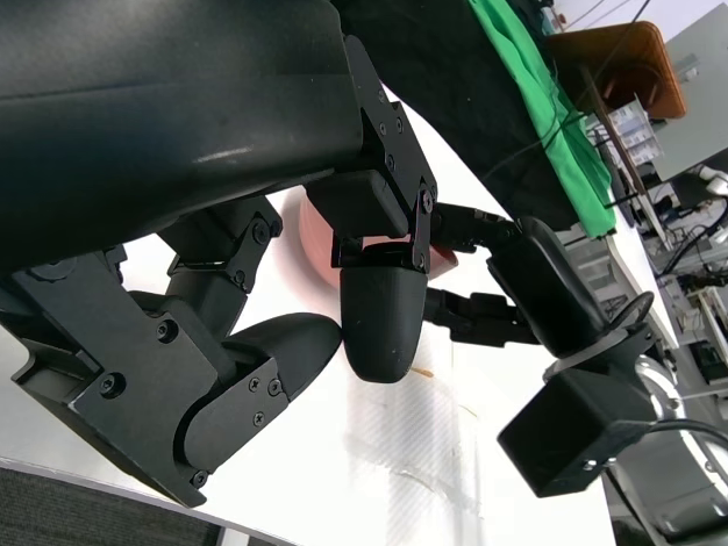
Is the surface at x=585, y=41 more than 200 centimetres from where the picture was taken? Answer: Nope
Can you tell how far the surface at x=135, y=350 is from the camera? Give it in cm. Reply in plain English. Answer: The depth is 7.9 centimetres.
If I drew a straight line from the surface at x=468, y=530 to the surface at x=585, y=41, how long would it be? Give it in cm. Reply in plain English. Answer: Around 105.4 centimetres.
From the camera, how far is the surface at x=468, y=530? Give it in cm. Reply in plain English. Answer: About 36.6 centimetres.
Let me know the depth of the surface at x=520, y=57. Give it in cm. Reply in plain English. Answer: The camera is 81.9 centimetres from the surface at x=520, y=57.
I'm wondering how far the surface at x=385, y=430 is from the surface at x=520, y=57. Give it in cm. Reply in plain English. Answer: Approximately 74.4 centimetres.
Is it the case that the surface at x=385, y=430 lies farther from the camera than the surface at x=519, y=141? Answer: Nope
